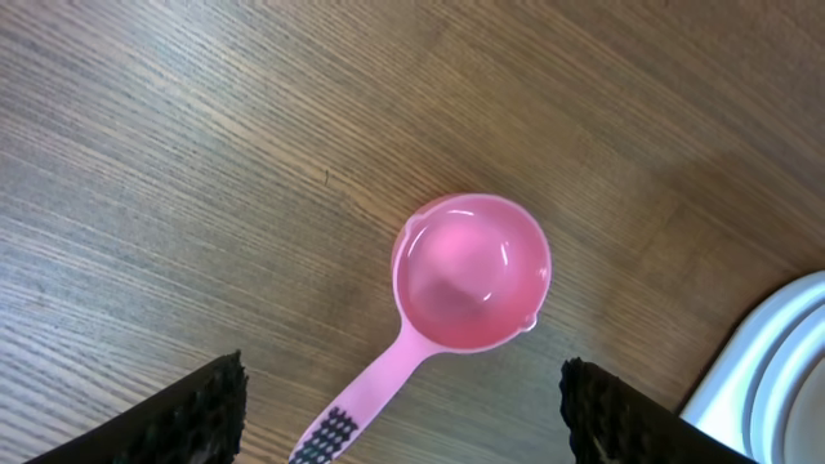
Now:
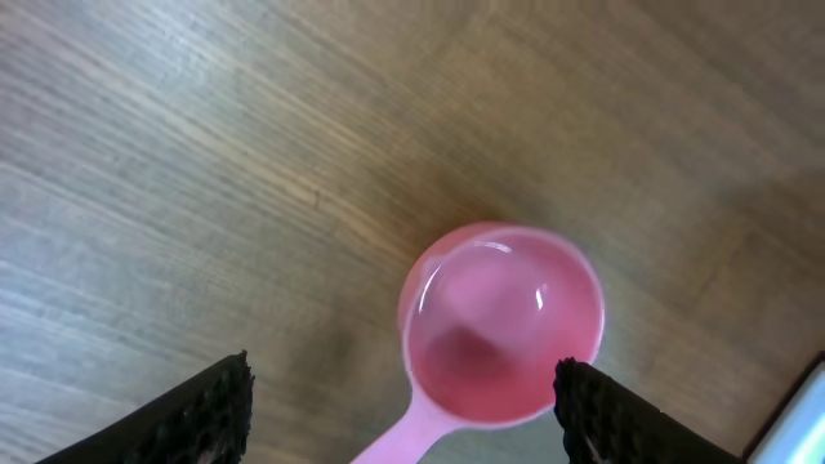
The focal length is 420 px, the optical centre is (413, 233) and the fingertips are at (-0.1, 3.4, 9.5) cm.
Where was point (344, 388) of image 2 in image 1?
[349, 330]
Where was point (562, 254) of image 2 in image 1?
[515, 216]
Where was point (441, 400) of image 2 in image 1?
[426, 333]
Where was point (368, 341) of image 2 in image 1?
[368, 292]
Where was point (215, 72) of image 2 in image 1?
[248, 80]
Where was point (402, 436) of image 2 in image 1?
[393, 359]
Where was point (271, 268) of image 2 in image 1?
[291, 232]
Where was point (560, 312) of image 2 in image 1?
[517, 267]
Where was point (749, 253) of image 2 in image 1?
[681, 221]
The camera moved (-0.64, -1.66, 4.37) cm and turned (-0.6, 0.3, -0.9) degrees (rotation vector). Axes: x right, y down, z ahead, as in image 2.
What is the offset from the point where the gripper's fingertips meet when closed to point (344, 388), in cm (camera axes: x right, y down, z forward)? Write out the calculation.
In image 1: (349, 330)
Lens distortion: small
Corrected for the turn = (349, 330) rotated by (0.6, -0.3, 0.9) degrees = (345, 324)
Disparity in y = 324 - 388 = -64 px
Pixels from centre = 324 - 233 = 91 px
Depth = (focal length * move down - pixels from centre * move ahead) / disparity = (420 * (-1.66) - 91 * 4.37) / (-64) = (-697.2 - 397.67) / (-64) = -1094.87 / (-64) = 17.1 cm
Right of the camera = (x - centre x) * depth / focal length = (344 - 413) * 17.1 / 420 = -2.8 cm
Down from the camera = (y - centre y) * depth / focal length = (388 - 233) * 17.1 / 420 = 6.3 cm
From the fingertips = (right, down, depth) - fingertips = (-2.8, 6.3, 17.1) - (-0.1, 3.4, 9.5) = (-2.7, 2.9, 7.6) cm
Would closing now pinch that exact spot? no
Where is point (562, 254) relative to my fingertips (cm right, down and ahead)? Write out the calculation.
In image 1: (515, 216)
Lens distortion: small
Corrected for the turn = (515, 216) rotated by (0.6, -0.3, 0.9) degrees = (513, 213)
Disparity in x = 513 - 562 = -49 px
Pixels from centre = 513 - 413 = 100 px
Depth = (focal length * move right - pixels from centre * move ahead) / disparity = (420 * (-0.64) - 100 * 4.37) / (-49) = (-268.8 - 437) / (-49) = -705.8 / (-49) = 14.4 cm
Right of the camera = (x - centre x) * depth / focal length = (562 - 413) * 14.4 / 420 = 5.1 cm
Down from the camera = (y - centre y) * depth / focal length = (254 - 233) * 14.4 / 420 = 0.7 cm
From the fingertips = (right, down, depth) - fingertips = (5.1, 0.7, 14.4) - (-0.1, 3.4, 9.5) = (5.2, -2.7, 4.9) cm
Would closing now pinch that exact spot? no
